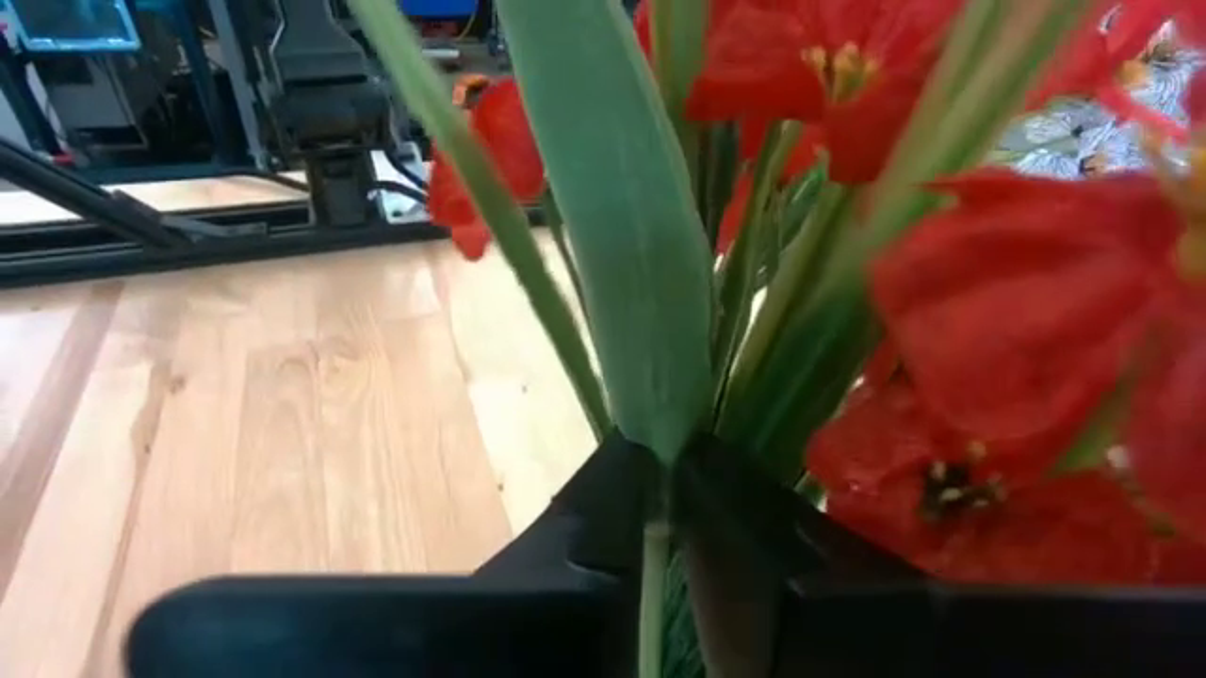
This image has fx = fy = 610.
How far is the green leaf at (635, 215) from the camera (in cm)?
8.9
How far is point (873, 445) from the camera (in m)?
0.088
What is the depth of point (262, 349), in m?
0.437
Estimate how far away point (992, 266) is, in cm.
7.9
